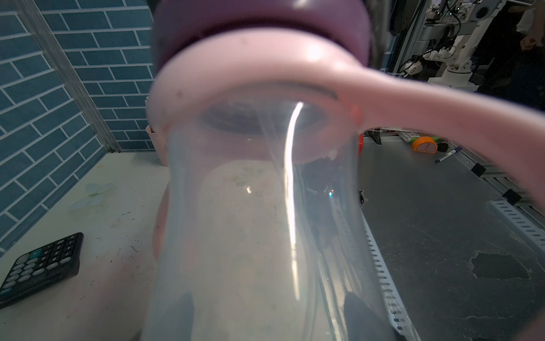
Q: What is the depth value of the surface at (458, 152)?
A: 64.9 centimeters.
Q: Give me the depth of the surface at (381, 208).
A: 48.6 centimeters.
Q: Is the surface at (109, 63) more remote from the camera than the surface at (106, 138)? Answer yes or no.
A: No.
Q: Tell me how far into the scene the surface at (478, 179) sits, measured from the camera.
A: 55.6 centimeters.
